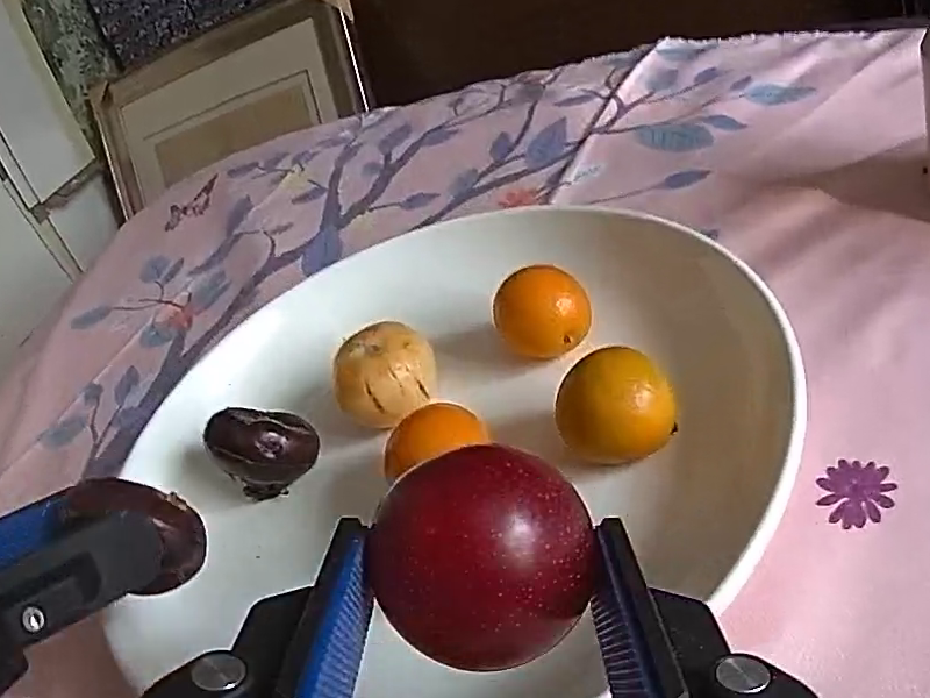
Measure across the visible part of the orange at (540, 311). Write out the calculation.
Real size ≈ 3.5 cm
Endpoints: (503, 338), (581, 284)
Size in the image = √((581 − 503)² + (338 − 284)²) = 95 px
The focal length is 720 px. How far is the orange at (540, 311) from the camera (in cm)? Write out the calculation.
Depth = focal length × real size / size in the image = 720 × 3.5 / 95 = 26.5 cm
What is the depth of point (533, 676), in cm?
17.8
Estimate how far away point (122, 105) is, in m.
1.288
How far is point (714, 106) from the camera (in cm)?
39.9
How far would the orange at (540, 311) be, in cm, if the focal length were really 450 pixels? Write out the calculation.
Depth = focal length × real size / size in the image = 450 × 3.5 / 95 = 16.6 cm
